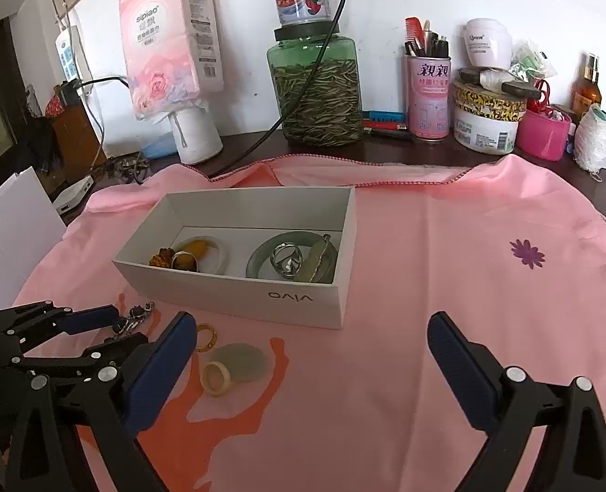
Prompt: The pale green disc at <243, 361> closer than 7 cm to the lens?
Response: No

Prompt: Let me know the depth of the pink pen cup at <429, 95>. (in cm)
Response: 29.9 cm

Prompt: Need depth of the pink cloth at <451, 258> from the camera. (in cm)
Response: 19.4 cm

Prompt: distance between the green jar at <316, 88> and the white box at <240, 299> in cm?
Response: 27.2 cm

Prompt: Is it the white box at <240, 299> or the tissue pack at <171, 37> that's closer to the camera?
Response: The white box

Prompt: What is the depth value of the green jar at <316, 88> in cm?
Response: 31.0 cm

Prompt: Estimate the distance between the camera and pixel <470, 245>. (in cm)
Response: 19.9 cm

Prompt: Ranking pixel <496, 278> and pixel <258, 4> by distance from the camera, which comes out farther?
Response: Pixel <258, 4>

